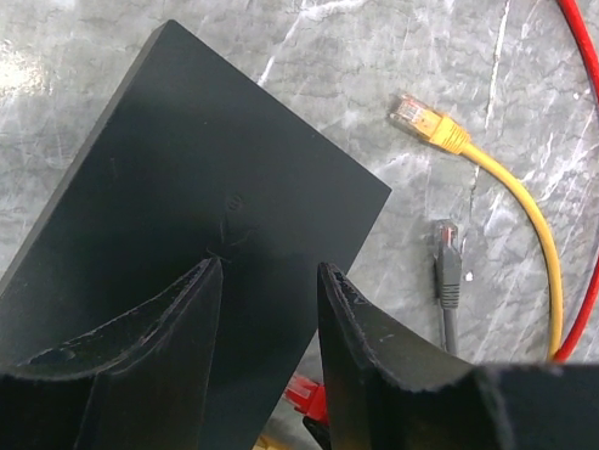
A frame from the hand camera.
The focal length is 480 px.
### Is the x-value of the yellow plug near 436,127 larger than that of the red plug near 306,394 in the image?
yes

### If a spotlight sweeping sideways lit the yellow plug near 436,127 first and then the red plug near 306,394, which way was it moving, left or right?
left

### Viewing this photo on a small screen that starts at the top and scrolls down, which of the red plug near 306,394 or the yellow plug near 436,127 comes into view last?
the red plug

